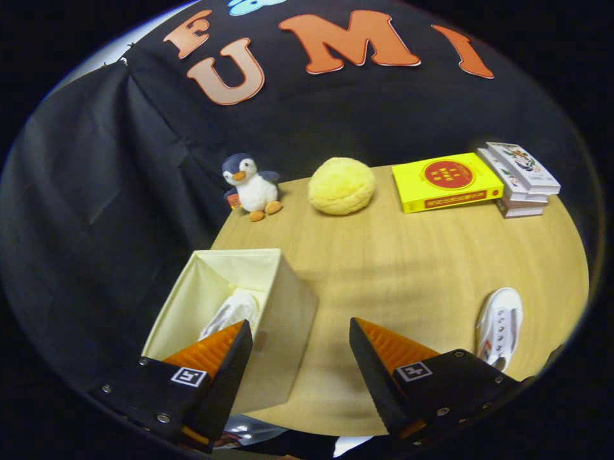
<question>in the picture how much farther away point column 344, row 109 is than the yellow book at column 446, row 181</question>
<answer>My estimate is 134 mm.</answer>
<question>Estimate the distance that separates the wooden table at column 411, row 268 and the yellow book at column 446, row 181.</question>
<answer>Somewhere around 253 mm.</answer>
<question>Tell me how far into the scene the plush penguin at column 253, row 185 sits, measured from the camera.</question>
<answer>I'd say 554 mm.</answer>
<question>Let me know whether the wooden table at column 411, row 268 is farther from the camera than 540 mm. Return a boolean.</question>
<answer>False</answer>
